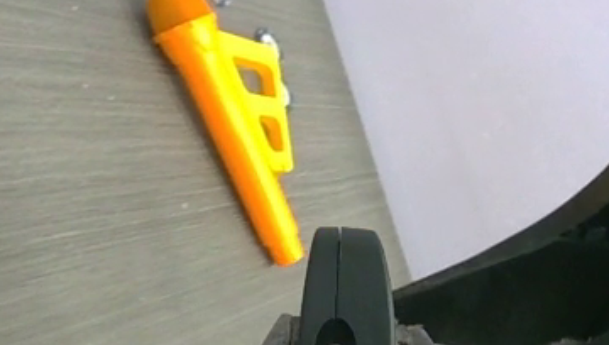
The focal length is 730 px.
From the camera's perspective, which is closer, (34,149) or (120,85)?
(34,149)

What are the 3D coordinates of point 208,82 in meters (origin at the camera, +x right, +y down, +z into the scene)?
(-0.071, -0.068, 0.575)

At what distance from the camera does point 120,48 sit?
1.796 ft

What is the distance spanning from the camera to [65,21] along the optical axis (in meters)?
0.507

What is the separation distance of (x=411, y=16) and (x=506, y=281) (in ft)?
2.222

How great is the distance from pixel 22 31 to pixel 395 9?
1.700ft

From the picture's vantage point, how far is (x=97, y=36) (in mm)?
530

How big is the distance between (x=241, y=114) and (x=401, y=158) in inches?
13.70

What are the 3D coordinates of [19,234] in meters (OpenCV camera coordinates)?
(-0.157, 0.035, 0.417)

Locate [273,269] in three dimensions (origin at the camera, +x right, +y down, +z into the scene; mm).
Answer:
(-25, 83, 619)

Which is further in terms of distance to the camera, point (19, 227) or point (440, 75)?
point (440, 75)

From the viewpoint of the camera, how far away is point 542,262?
0.801 feet

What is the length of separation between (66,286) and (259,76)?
322mm

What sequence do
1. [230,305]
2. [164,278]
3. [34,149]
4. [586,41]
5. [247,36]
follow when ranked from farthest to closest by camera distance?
[586,41] → [247,36] → [230,305] → [164,278] → [34,149]

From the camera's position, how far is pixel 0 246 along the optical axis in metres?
0.403

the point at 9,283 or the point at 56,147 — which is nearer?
the point at 9,283

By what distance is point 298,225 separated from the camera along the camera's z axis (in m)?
0.677

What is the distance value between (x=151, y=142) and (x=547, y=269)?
35.6 centimetres

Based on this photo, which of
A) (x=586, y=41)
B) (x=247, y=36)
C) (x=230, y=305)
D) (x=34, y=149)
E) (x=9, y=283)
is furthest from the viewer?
(x=586, y=41)

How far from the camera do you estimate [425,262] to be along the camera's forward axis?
0.880 m

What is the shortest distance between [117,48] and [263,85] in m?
0.178

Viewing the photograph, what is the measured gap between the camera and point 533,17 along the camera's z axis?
822 millimetres

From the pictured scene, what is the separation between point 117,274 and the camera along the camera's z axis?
0.467 meters
